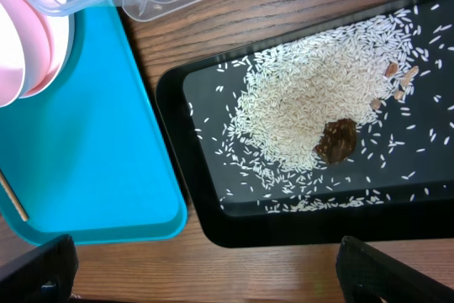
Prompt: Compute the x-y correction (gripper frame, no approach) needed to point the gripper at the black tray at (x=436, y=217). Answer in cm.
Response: 20.3 centimetres right, 8.2 centimetres down

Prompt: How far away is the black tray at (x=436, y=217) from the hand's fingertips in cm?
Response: 25.0 centimetres

